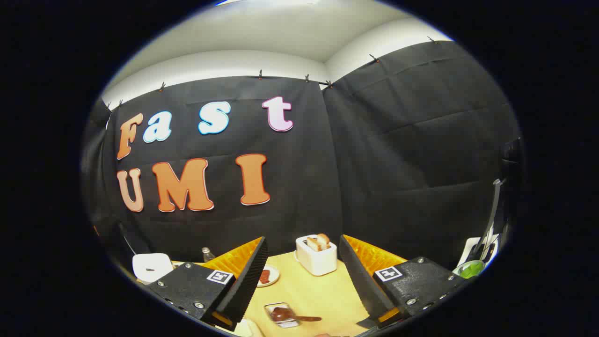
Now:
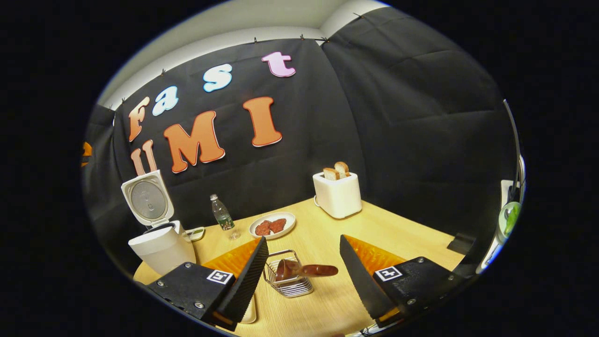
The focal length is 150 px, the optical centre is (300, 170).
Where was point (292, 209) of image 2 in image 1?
[275, 261]
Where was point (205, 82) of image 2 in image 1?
[200, 120]
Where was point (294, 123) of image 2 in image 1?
[283, 184]
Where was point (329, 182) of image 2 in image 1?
[311, 251]
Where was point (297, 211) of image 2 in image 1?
[279, 264]
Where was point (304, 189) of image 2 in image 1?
[285, 245]
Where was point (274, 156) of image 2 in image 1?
[260, 215]
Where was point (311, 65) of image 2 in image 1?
[309, 119]
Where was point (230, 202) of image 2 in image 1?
[214, 249]
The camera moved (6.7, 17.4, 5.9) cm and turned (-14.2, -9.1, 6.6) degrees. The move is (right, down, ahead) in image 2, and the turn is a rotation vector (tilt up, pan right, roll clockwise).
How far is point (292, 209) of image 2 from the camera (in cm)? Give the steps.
Match in image 1: (275, 261)
Lens distortion: too large to triangulate
Depth: about 69.5 cm
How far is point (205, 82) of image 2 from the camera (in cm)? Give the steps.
Match in image 1: (200, 120)
Lens distortion: too large to triangulate
Depth: about 58.2 cm
